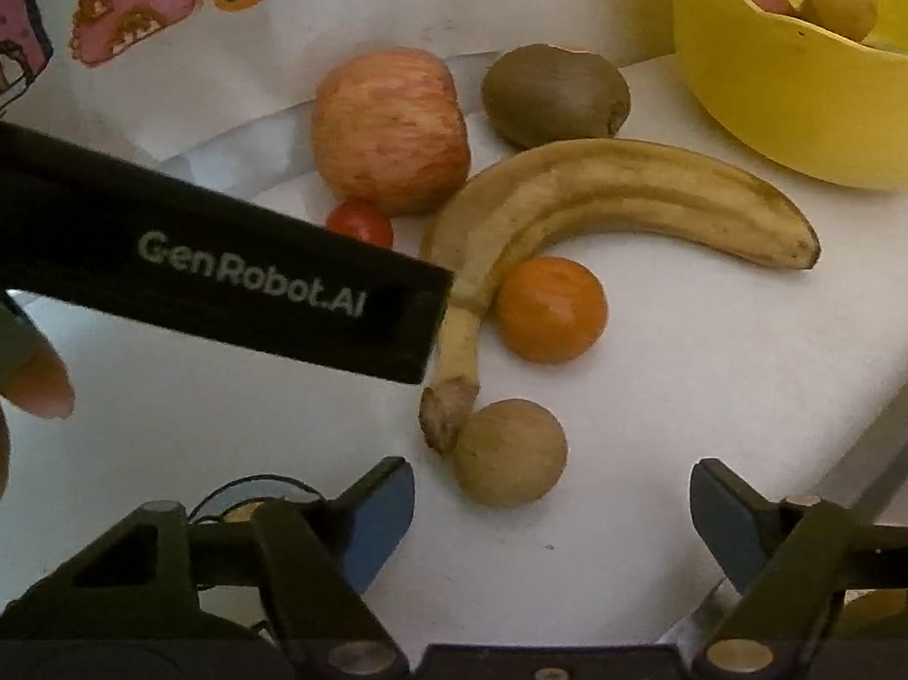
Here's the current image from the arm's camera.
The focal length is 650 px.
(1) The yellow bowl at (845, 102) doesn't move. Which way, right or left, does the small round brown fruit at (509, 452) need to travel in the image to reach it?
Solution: right
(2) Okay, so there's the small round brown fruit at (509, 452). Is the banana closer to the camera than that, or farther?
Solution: farther
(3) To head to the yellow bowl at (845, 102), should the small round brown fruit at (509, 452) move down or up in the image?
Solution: up
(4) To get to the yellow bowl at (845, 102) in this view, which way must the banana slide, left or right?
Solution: right
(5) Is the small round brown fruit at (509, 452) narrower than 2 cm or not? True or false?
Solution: false
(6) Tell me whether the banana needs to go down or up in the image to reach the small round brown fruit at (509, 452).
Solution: down
